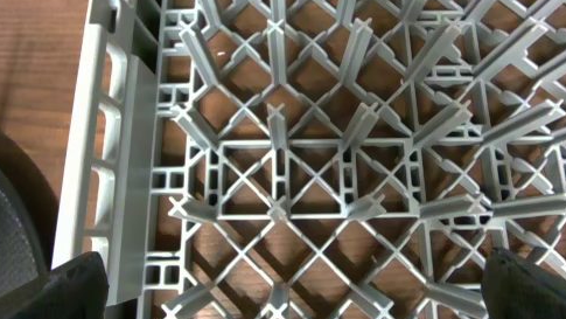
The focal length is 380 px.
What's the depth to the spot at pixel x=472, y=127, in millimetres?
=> Around 287 millimetres.
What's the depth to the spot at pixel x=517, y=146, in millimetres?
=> Around 289 millimetres.
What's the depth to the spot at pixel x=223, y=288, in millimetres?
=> Around 276 millimetres.
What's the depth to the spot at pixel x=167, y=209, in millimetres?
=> Around 286 millimetres.
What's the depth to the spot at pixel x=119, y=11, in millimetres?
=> Around 242 millimetres.
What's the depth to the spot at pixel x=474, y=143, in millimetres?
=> Around 284 millimetres.
